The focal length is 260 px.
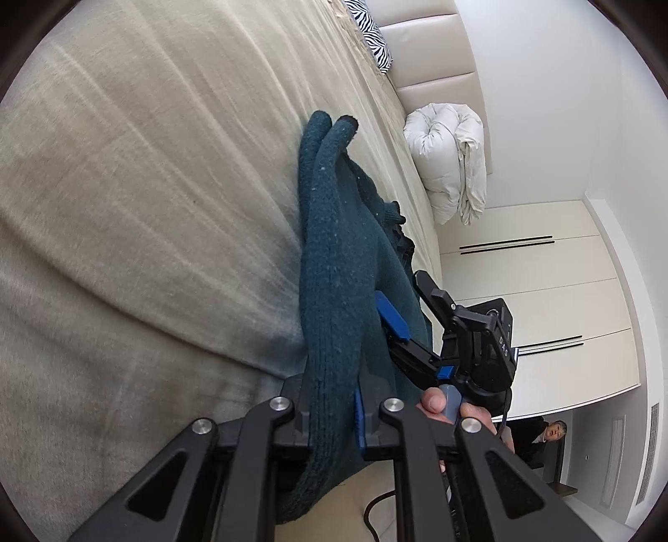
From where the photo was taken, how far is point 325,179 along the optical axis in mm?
132

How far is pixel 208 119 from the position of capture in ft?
0.24

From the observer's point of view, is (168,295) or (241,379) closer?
(168,295)

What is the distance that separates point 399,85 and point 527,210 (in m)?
1.87

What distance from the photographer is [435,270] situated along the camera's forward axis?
1.00 meters

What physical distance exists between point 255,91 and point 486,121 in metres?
2.09

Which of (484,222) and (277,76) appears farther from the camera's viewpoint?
(484,222)

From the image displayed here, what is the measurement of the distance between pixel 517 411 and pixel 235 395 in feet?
6.69

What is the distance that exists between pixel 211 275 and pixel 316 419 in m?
0.06

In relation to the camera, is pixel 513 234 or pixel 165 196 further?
pixel 513 234

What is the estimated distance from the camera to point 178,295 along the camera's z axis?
6.6 cm

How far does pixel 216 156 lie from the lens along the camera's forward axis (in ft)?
0.26

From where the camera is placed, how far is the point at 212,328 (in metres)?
0.08

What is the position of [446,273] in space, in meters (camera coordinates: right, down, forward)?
(1.063, -0.145, 2.242)

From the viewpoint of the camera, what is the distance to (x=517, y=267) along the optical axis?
1.91 m

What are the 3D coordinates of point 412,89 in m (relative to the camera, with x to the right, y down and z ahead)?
(0.513, -1.299, 1.230)

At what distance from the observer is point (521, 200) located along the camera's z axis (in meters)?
2.01

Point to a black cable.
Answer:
(367,513)
